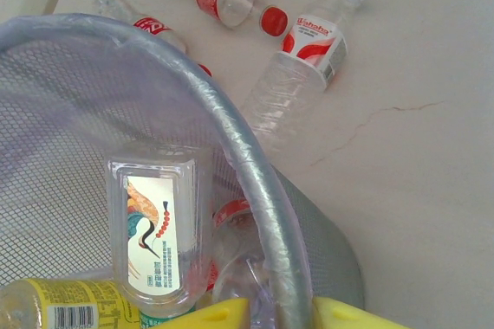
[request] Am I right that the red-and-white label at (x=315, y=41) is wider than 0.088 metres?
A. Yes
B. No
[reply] B.
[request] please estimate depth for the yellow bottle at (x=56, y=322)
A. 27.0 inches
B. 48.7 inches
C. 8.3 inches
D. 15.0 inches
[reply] C.
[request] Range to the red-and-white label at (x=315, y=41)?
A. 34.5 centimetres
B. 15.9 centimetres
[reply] A.
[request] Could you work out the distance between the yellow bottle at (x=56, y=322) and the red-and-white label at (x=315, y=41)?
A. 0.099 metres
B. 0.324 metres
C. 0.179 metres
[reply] B.
